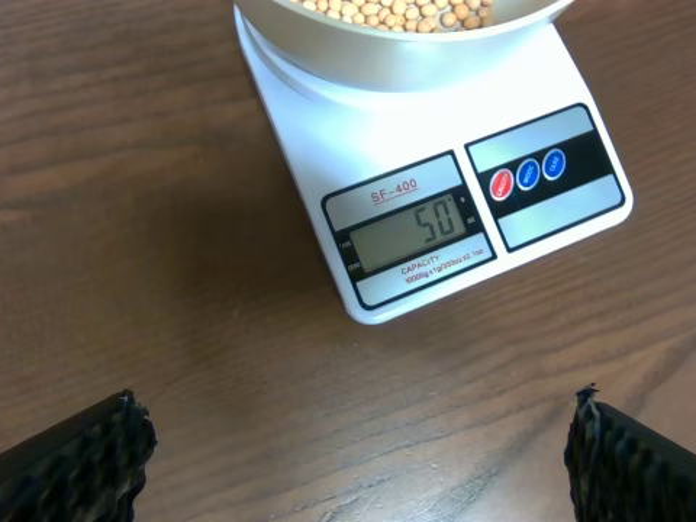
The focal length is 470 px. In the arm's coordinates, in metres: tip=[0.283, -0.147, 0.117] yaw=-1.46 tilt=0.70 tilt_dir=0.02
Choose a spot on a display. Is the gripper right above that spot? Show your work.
Display: pixel (425, 225)
Going straight down, the gripper lands at: (340, 399)
Offset right in the image: about 0.037 m
Offset up in the image: about 0.077 m
Image right, in the arm's axes = (cos(yaw), sin(yaw)) = (cos(-1.46), sin(-1.46)) = (0.111, -0.994)
Image up, in the arm's axes = (-sin(yaw), cos(yaw)) = (0.994, 0.111)
Move = offset right * image right + offset up * image up = 0.037 * (0.111, -0.994) + 0.077 * (0.994, 0.111) = (0.081, -0.028) m
Target = tip + move = (0.283, -0.147) + (0.081, -0.028) = (0.364, -0.175) m
Distance to move = sqrt(0.081^2 + (-0.028)^2) = 0.086 m
Lined up (within 0.02 m)? 0.086 >= 0.02, so no
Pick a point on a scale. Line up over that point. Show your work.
Scale: pixel (461, 176)
Going straight down, the gripper lands at: (340, 399)
Offset right in the image: about 0.054 m
Offset up in the image: about 0.102 m
Image right, in the arm's axes = (cos(yaw), sin(yaw)) = (cos(-1.46), sin(-1.46)) = (0.111, -0.994)
Image up, in the arm's axes = (-sin(yaw), cos(yaw)) = (0.994, 0.111)
Move = offset right * image right + offset up * image up = 0.054 * (0.111, -0.994) + 0.102 * (0.994, 0.111) = (0.107, -0.042) m
Target = tip + move = (0.283, -0.147) + (0.107, -0.042) = (0.390, -0.189) m
Distance to move = sqrt(0.107^2 + (-0.042)^2) = 0.115 m
Already lined up (within 0.02 m)? 0.115 >= 0.02, so no
